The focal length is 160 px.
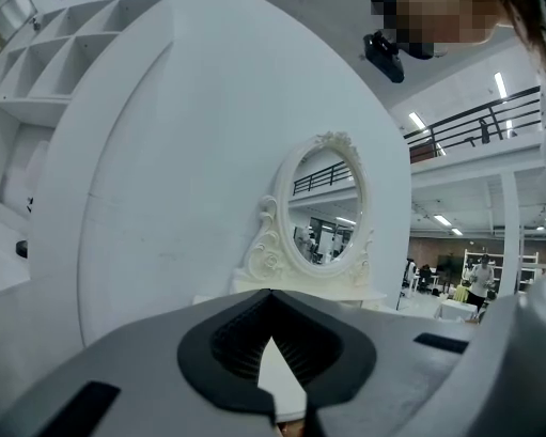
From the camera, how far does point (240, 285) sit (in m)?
0.539

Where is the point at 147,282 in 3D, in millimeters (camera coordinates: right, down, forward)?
(-457, 240, 486)

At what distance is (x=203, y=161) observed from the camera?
0.564 meters

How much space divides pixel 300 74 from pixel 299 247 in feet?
3.121

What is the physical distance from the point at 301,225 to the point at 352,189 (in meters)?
0.379

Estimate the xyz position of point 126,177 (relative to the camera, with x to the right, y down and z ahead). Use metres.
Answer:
(-0.539, -0.145, 0.462)

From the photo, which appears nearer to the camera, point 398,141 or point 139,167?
point 139,167

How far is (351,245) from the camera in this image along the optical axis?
78.8 centimetres

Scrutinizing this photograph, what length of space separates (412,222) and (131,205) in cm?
628.6

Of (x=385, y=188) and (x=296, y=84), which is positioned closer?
(x=296, y=84)

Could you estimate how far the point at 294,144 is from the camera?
0.695m

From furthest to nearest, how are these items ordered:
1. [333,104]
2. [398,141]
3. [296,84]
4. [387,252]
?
[398,141] → [387,252] → [333,104] → [296,84]

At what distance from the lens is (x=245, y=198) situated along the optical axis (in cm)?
61.8

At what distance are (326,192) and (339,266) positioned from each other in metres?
0.360

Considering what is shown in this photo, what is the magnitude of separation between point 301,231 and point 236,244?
0.923ft

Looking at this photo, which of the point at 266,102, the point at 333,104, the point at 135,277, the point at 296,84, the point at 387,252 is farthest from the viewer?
the point at 387,252

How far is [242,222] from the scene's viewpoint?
61.3cm

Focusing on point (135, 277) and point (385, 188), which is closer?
point (135, 277)

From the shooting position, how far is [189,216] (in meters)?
0.547

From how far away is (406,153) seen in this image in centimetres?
109.7

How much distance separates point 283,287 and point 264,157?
21.27 inches

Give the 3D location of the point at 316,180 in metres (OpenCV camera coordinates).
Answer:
(0.206, -0.181, 0.733)

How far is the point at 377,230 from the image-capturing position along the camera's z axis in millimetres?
882
